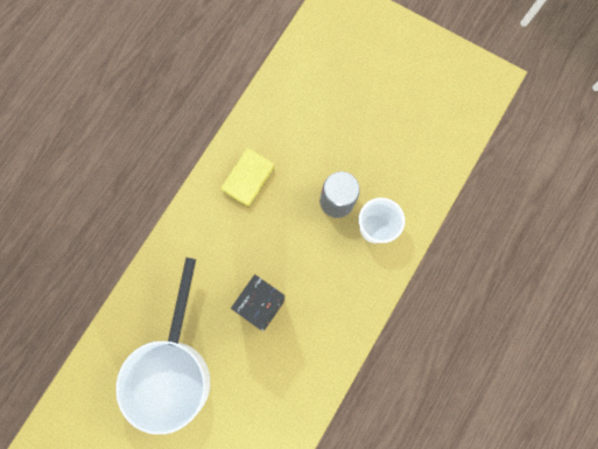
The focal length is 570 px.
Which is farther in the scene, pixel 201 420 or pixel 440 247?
pixel 440 247

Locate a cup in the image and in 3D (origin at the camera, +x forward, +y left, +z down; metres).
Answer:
(381,221), at (1.253, -0.180, -0.008)

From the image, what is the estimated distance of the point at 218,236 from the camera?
4.079 ft

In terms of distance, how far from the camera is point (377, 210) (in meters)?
1.226

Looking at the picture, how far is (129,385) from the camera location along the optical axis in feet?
3.818

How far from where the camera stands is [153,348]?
1.189 metres

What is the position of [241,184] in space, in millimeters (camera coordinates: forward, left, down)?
(1229, 123, -86)

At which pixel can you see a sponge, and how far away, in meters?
(247, 177), 1.232 meters

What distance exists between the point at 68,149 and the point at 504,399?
1.861 metres

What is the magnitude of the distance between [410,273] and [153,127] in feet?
4.468

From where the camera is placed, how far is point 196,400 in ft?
3.854

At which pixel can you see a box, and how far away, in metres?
(259, 302), 1.019 metres

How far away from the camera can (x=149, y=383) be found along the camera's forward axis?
1.179m

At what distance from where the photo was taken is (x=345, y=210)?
1182 mm

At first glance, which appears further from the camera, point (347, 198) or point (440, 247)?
point (440, 247)

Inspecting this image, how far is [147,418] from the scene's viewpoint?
3.799ft

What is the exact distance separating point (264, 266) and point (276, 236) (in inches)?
2.82

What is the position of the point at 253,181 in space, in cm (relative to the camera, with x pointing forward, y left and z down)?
(123.1, 9.8, -9.3)

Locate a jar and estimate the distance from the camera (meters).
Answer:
[339, 194], 1.142 meters

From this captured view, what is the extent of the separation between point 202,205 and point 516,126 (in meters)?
1.491
